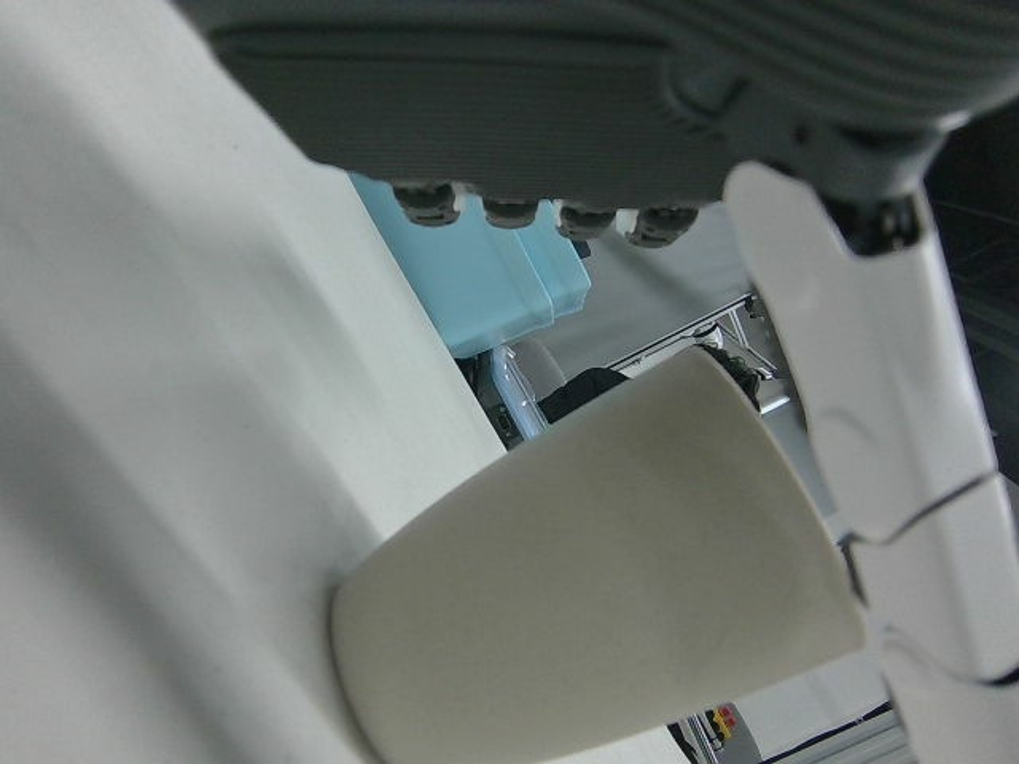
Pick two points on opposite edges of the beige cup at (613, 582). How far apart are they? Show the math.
Real span: about 9.7 cm
Edge pixels: (358, 717), (799, 485)
Apparent span = sqrt((799 - 358)^2 + (717 - 485)^2) = 498 px
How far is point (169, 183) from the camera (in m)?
0.19
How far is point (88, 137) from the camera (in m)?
0.16
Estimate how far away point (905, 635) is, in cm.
9.0
